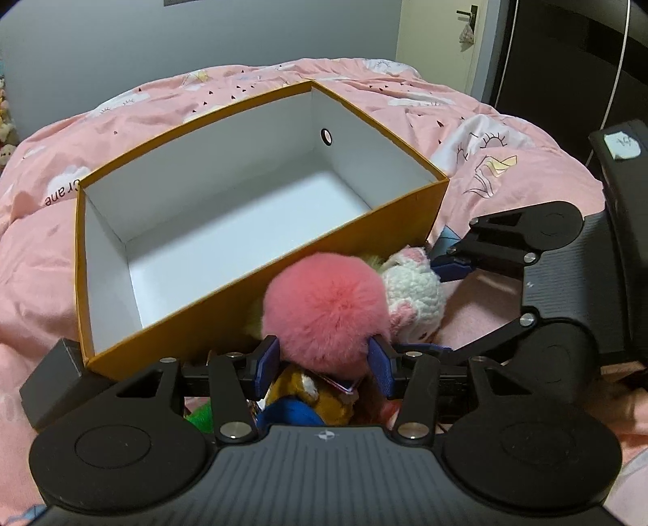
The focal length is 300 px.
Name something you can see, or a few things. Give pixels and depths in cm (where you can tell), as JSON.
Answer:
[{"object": "pink bedspread", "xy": [506, 121]}, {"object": "dark box lid", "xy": [52, 384]}, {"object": "open orange box", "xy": [259, 299]}, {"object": "brown plush", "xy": [307, 392], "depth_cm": 15.7}, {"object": "fluffy pink pompom", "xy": [325, 311], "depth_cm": 15.0}]

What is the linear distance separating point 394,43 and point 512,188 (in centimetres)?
275.5

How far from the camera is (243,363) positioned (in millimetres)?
109

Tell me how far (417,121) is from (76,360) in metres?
0.54

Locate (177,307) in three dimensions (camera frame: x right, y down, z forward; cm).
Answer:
(-15.8, 3.8, 29.2)

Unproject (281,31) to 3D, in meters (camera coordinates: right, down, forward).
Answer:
(-0.326, -1.749, 1.678)

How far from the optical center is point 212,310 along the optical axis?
0.18 metres

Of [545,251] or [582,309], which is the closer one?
[582,309]

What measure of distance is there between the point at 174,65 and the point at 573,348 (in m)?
2.29

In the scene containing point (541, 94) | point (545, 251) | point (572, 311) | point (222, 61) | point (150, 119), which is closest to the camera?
point (572, 311)

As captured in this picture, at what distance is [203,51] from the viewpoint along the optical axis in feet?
5.02

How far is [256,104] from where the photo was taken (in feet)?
1.01

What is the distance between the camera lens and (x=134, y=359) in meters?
0.17

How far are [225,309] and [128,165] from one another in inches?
8.68

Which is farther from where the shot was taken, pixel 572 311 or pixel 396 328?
pixel 396 328

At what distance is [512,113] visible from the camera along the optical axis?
5.376 feet

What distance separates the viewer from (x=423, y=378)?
8.5 centimetres

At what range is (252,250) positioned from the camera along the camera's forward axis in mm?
329
